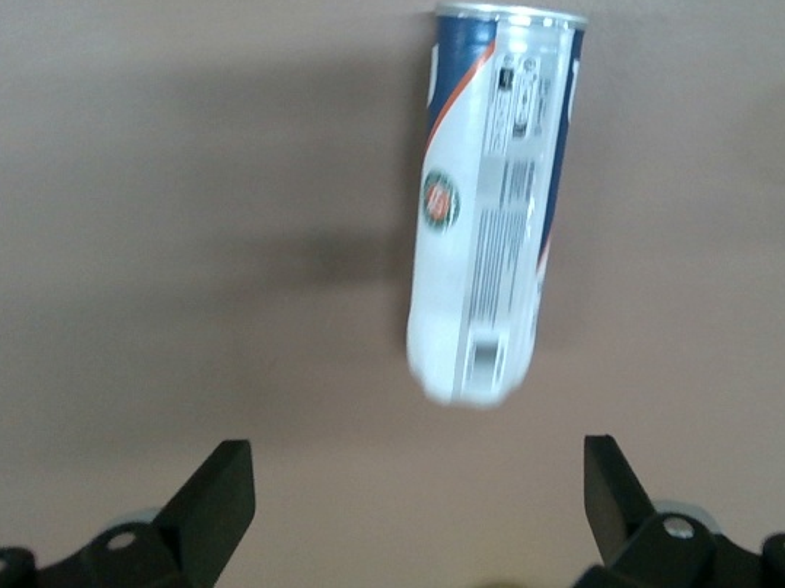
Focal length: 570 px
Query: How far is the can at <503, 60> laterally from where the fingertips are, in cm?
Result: 3.1 right
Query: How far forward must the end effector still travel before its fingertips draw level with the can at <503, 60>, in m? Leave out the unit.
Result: 0.089
